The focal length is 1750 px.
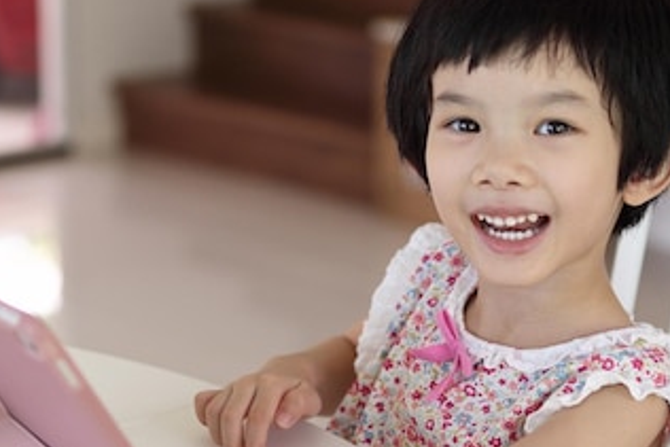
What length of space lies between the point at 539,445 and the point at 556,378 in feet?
0.44

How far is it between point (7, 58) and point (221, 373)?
2.40 metres

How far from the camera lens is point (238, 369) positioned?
346cm

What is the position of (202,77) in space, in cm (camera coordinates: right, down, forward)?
(-42, -46, 557)

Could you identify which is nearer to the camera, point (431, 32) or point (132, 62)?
point (431, 32)

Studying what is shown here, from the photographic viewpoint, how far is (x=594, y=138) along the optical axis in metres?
1.26

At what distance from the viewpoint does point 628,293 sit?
5.12ft

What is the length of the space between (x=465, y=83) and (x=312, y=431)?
0.29 meters

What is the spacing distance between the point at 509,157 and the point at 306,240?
316cm

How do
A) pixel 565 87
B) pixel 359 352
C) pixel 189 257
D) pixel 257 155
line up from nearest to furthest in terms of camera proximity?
pixel 565 87 → pixel 359 352 → pixel 189 257 → pixel 257 155

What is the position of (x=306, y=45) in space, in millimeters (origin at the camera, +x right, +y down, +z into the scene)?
(-85, -524, 5183)

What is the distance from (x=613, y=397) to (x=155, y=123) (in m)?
4.23

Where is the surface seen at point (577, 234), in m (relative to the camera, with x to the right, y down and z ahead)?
(0.18, 0.01, 1.27)

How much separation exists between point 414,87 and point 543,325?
21cm

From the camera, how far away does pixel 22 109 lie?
220 inches

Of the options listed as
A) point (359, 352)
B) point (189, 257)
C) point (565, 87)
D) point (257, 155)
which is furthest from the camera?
point (257, 155)

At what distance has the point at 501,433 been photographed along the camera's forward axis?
4.35 feet

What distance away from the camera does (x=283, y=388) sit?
4.32ft

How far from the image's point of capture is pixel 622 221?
4.68 feet

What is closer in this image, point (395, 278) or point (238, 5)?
point (395, 278)

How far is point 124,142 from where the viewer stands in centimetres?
548

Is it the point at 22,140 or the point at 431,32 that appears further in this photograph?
the point at 22,140

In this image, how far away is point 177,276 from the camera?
4.10 meters
